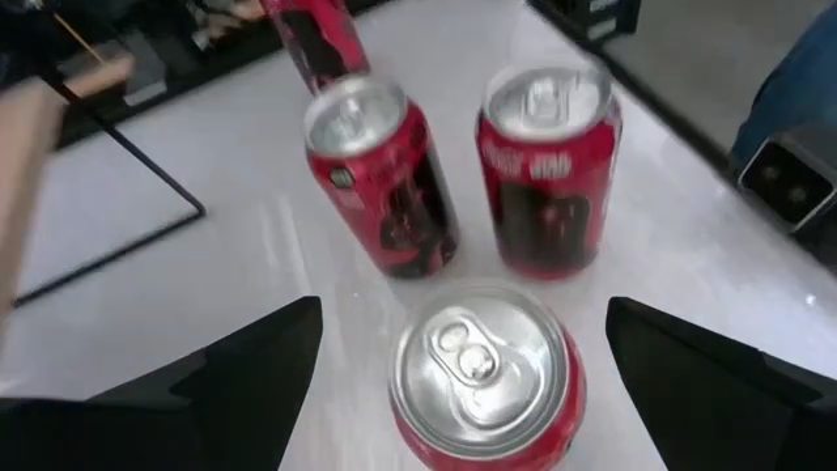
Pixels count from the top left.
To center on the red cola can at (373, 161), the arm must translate left.
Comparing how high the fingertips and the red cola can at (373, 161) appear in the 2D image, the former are lower.
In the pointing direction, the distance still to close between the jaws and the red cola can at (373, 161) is 0.097 m.
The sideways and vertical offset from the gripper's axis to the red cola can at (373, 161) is 0.033 m left and 0.023 m up.
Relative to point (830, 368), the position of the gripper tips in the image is higher.
